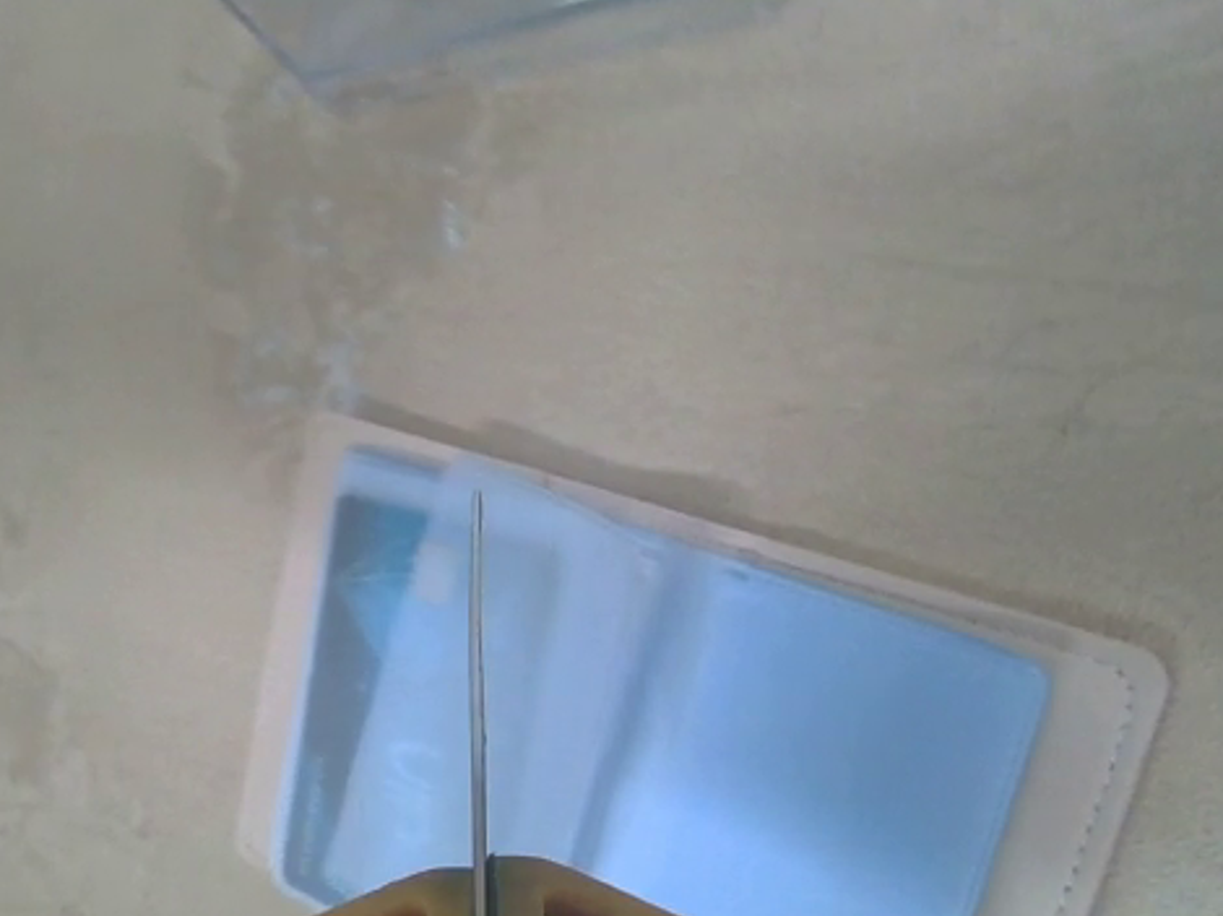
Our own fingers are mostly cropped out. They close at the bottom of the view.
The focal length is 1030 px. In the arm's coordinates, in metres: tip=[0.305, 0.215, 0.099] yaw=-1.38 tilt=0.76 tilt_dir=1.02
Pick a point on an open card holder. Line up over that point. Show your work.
Open card holder: at (802, 784)
Spot straight below the gripper: (801, 764)
Error right in the image ≈ -0.001 m
Error up in the image ≈ -0.003 m
Image right, in the arm's axes = (cos(yaw), sin(yaw)) = (cos(-1.38), sin(-1.38)) = (0.190, -0.982)
Image up, in the arm's axes = (-sin(yaw), cos(yaw)) = (0.982, 0.190)
Move = error right × image right + error up × image up = -0.001 × (0.190, -0.982) + (-0.003) × (0.982, 0.190) = (-0.003, 0.000) m
New position = tip + move = (0.305, 0.215) + (-0.003, 0.000) = (0.302, 0.215) m
Length of the move = √((-0.003)² + 0.000²) = 0.003 m
Lined up already (within 0.02 m)? 0.003 < 0.02, so yes
